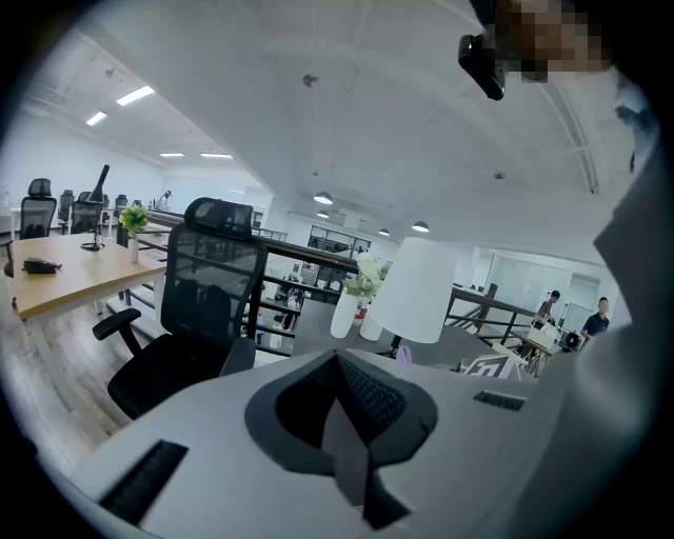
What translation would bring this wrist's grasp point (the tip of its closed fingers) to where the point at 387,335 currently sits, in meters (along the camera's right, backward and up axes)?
(0.221, -0.563, -0.251)

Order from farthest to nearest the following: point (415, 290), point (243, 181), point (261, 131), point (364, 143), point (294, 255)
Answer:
point (243, 181) > point (364, 143) > point (261, 131) > point (294, 255) > point (415, 290)

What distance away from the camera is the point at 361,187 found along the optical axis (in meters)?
4.586

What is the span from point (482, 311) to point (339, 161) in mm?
4944

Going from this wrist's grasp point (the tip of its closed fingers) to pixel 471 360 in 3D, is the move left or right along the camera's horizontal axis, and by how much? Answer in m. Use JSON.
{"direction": "right", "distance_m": 0.629}

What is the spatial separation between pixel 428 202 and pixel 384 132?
278.6 centimetres

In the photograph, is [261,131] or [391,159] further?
[391,159]

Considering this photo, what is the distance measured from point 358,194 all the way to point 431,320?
5.430 meters

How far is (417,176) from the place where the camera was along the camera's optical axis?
11.029 feet

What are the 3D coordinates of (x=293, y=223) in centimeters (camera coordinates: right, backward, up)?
(-183.8, -646.7, 190.7)

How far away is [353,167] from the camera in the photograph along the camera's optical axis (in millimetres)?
3675

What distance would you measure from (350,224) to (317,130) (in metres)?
3.957

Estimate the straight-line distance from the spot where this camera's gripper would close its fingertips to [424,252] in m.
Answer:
0.226

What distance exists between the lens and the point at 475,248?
11.978ft

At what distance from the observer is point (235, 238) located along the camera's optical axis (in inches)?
25.03

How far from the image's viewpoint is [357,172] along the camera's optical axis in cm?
384.1

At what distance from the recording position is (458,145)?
6.716 feet

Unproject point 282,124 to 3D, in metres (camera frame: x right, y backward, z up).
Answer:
(-1.033, -2.335, 2.765)

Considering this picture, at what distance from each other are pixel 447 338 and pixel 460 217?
4.713 m

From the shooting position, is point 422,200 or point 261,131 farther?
point 422,200

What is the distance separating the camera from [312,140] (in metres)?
2.882

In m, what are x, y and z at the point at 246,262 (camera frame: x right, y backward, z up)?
(-0.397, -0.649, 0.026)

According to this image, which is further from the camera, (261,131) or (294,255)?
(261,131)

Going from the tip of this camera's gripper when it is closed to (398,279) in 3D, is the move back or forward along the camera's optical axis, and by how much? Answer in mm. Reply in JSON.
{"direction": "forward", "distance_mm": 168}

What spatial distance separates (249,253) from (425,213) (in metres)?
5.825

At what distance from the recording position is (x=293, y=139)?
9.496ft

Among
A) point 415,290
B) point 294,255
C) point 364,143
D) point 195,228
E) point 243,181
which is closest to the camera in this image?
point 415,290
